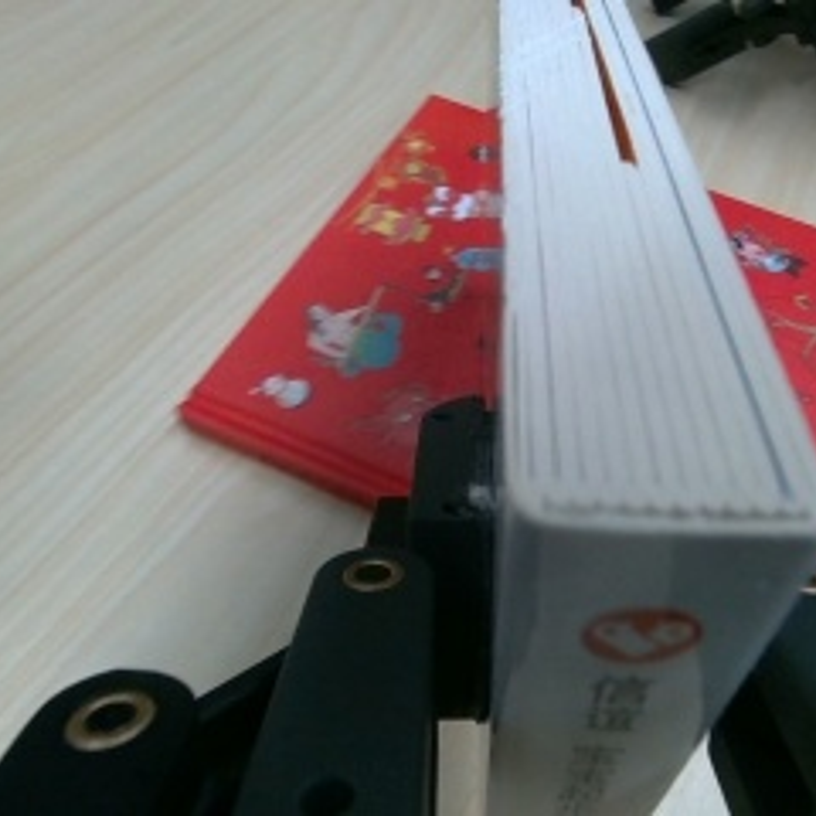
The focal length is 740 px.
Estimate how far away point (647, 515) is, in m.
0.043
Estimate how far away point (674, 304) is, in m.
0.056
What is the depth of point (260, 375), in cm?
22.1
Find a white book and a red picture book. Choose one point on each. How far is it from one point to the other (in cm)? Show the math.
White book: pixel (668, 511), depth ≈ 4.3 cm
Red picture book: pixel (362, 345), depth ≈ 23.1 cm
Gap across the image ≈ 5.3 cm
Depth gap = 23.1 - 4.3 = 18.8 cm
Total distance = sqrt(gap across the image^2 + depth gap^2) = sqrt(5.3^2 + 18.8^2) = 19.5 cm
